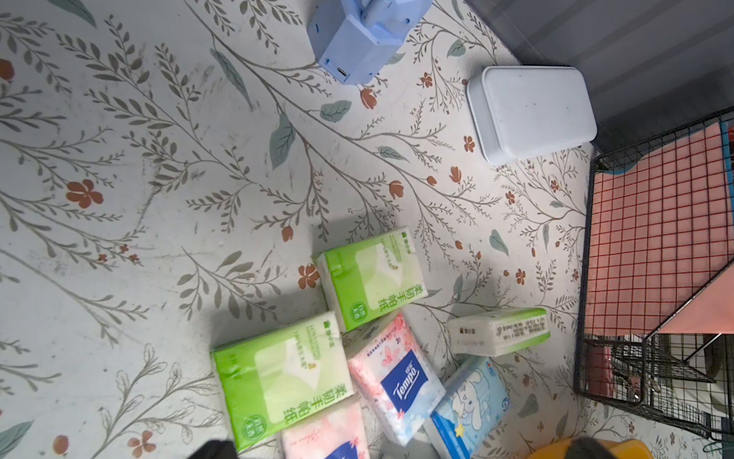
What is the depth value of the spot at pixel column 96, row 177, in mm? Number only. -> 205
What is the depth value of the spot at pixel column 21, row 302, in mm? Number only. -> 180
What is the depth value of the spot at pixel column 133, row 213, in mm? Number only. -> 209
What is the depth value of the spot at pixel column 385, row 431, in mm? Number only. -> 246
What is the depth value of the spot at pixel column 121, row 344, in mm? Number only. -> 194
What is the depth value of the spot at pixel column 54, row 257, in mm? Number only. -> 190
